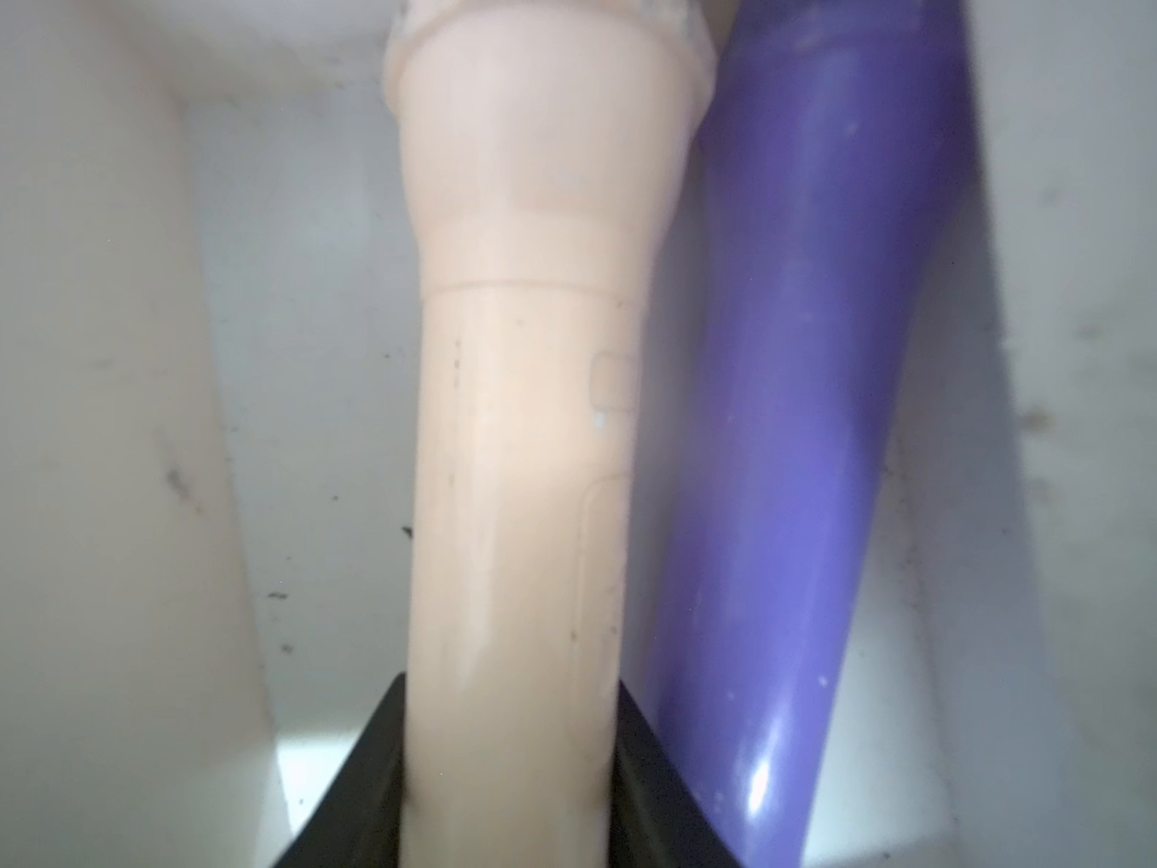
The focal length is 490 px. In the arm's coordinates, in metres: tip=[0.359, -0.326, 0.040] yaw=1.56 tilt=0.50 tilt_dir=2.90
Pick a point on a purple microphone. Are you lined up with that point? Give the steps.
Purple microphone: pixel (798, 451)
Spot straight below the gripper: (509, 699)
Gap right in the picture ≈ 0.048 m
Gap up in the picture ≈ 0.047 m
Picture right, in the arm's axes = (cos(yaw), sin(yaw)) = (cos(1.56), sin(1.56)) = (0.011, 1.000)
Picture up, in the arm's axes = (-sin(yaw), cos(yaw)) = (-1.000, 0.011)
Move = gap right × picture right + gap up × picture up = 0.048 × (0.011, 1.000) + 0.047 × (-1.000, 0.011) = (-0.046, 0.049) m
New position = tip + move = (0.359, -0.326) + (-0.046, 0.049) = (0.313, -0.277) m
Distance to move = √((-0.046)² + 0.049²) = 0.067 m
Lined up (within 0.02 m)? 0.067 ≥ 0.02, so no
